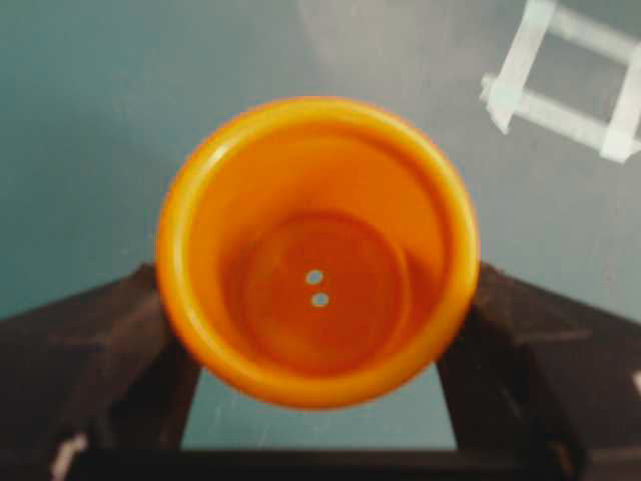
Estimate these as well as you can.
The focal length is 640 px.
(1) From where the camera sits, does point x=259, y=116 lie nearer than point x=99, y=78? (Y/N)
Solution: Y
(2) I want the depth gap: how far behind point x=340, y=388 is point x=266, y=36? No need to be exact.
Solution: 17 cm
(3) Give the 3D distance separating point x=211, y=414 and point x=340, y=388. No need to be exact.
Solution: 15 cm
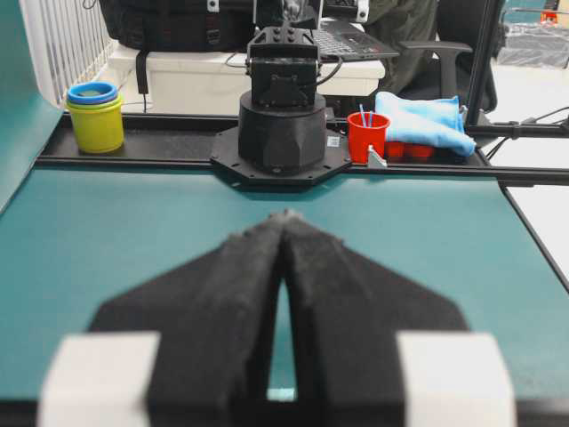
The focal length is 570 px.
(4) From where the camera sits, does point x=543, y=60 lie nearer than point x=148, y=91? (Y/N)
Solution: N
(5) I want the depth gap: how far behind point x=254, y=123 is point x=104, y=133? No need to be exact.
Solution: 8 cm
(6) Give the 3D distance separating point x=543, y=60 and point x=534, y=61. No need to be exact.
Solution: 5 cm
